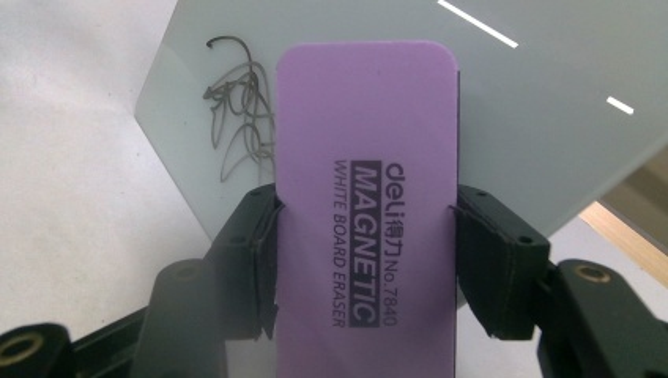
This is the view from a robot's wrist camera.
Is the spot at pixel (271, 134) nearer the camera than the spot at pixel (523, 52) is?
no
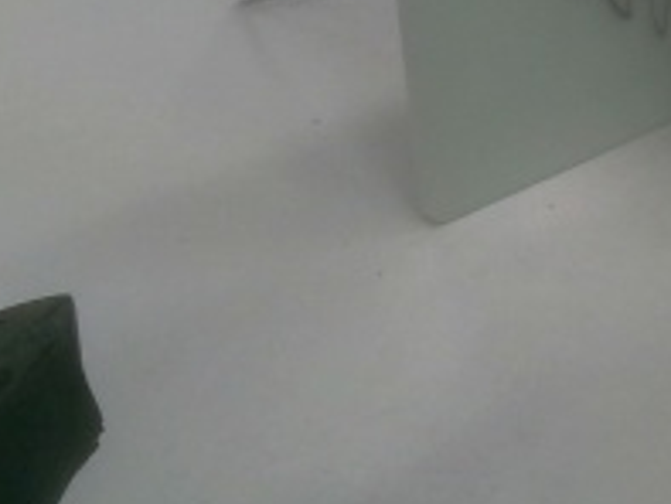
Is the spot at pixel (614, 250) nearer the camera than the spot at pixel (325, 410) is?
no
